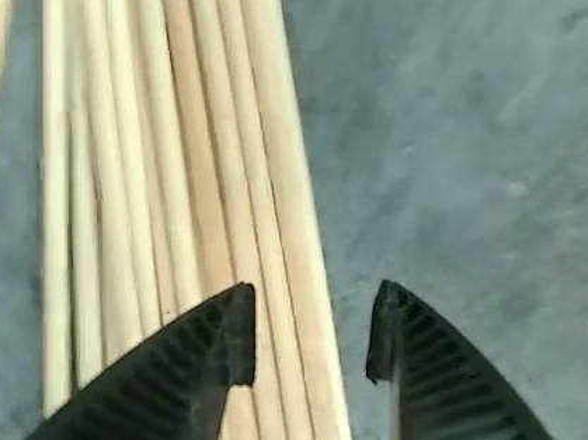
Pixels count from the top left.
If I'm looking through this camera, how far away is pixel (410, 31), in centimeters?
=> 15.4
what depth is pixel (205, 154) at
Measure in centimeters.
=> 14.8
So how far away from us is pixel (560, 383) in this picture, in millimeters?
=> 160
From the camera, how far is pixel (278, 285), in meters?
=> 0.150
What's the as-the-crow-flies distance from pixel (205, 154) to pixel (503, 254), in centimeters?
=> 7.7
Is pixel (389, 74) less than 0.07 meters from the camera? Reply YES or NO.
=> NO.
